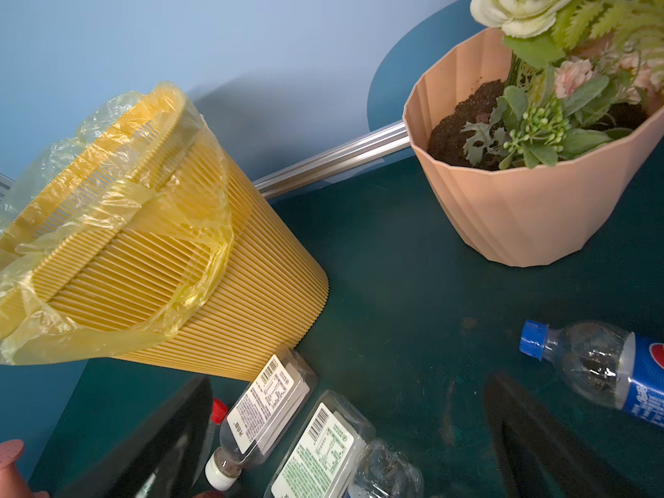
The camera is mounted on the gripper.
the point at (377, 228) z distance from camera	18 inches.
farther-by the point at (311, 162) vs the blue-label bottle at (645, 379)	11 inches.
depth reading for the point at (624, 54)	7 inches.
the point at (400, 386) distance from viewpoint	13 inches.
